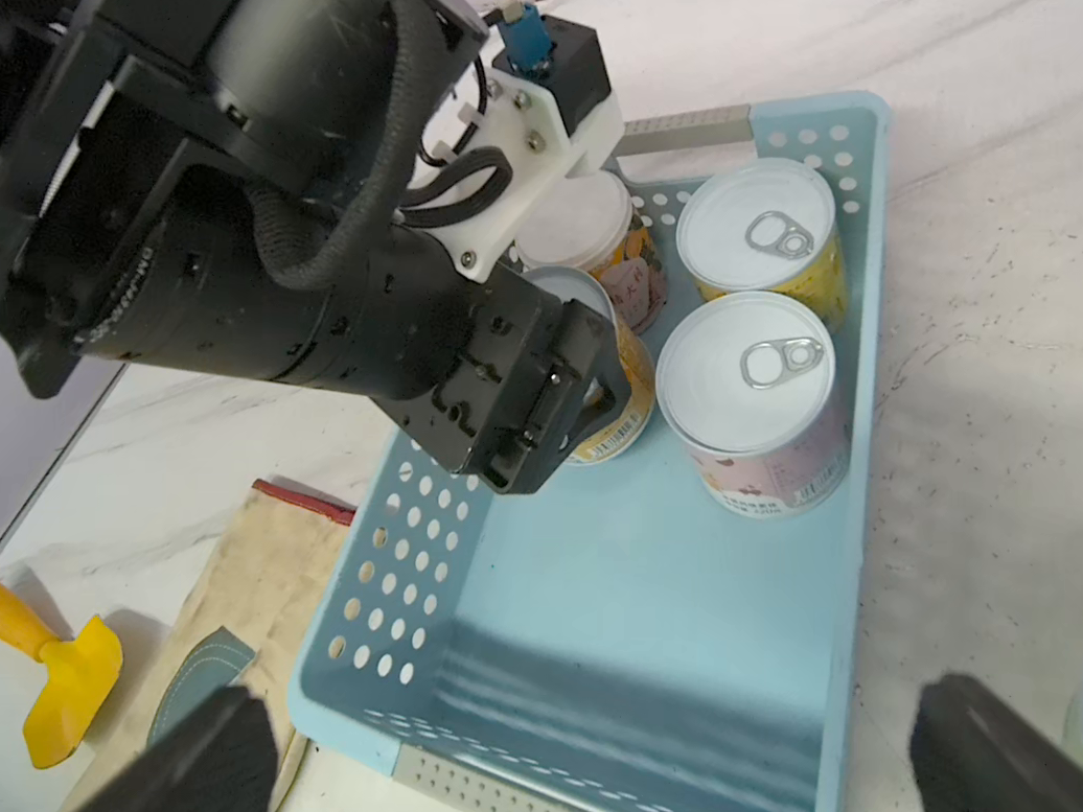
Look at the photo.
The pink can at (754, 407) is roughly 0.067 m across.
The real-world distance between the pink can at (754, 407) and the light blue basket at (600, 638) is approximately 0.127 m.
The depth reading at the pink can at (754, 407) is 0.285 m.
